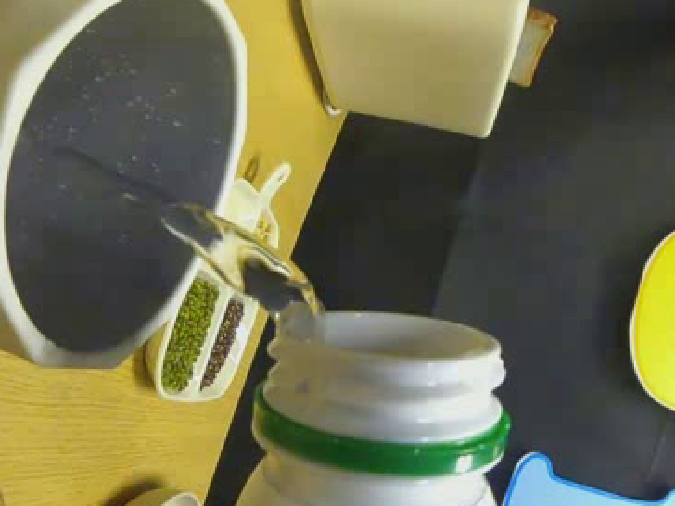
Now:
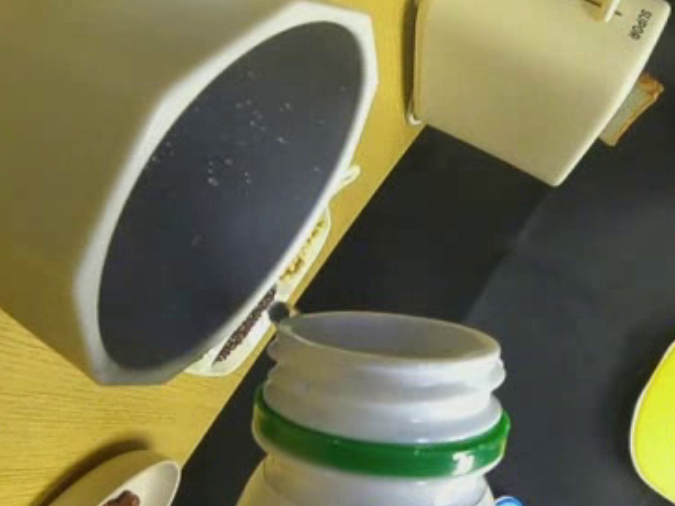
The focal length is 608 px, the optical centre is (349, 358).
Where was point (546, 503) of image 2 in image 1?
[570, 448]
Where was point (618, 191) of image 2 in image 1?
[550, 133]
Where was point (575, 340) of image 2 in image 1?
[551, 282]
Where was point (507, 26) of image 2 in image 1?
out of view
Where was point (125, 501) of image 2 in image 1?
out of view
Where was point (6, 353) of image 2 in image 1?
out of view
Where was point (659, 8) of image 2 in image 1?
out of view
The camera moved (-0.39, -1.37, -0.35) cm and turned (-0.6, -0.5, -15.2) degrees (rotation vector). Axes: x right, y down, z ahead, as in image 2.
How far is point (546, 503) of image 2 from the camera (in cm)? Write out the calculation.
In image 1: (570, 448)
Lens distortion: too large to triangulate
Estimated depth ≈ 68.7 cm
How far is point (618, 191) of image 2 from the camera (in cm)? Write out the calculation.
In image 1: (550, 133)
Lens distortion: too large to triangulate
Estimated depth ≈ 65.4 cm
